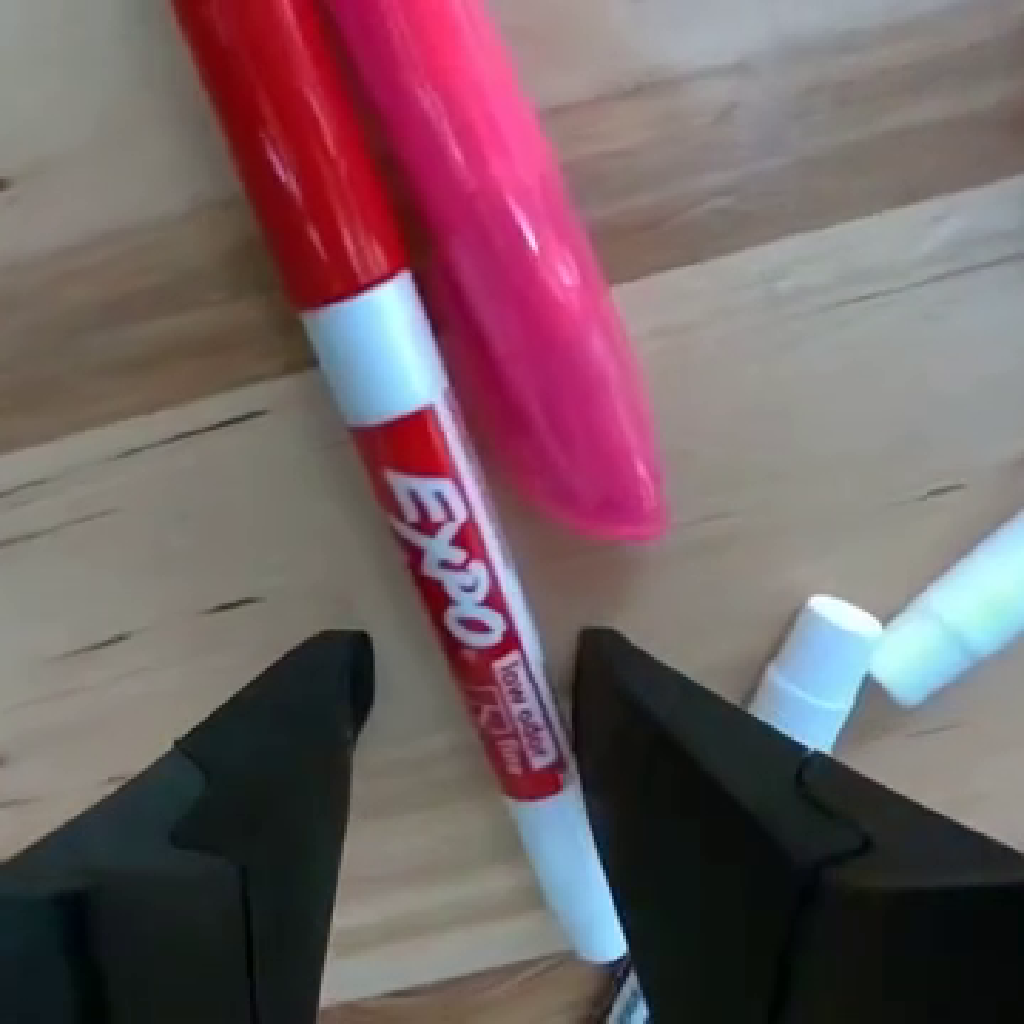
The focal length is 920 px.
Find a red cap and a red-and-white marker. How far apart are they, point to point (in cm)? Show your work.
Red cap: pixel (345, 268), depth ≈ 8.2 cm
Red-and-white marker: pixel (371, 325), depth ≈ 8.4 cm
Difference across the image ≈ 0.5 cm
Depth difference = 8.4 - 8.2 = 0.2 cm
Total distance = √(difference across the image² + depth difference²) = √(0.5² + 0.2²) = 0.5 cm
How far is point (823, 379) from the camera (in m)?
0.092
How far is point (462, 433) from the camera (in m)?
0.091
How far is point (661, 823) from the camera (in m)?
0.079
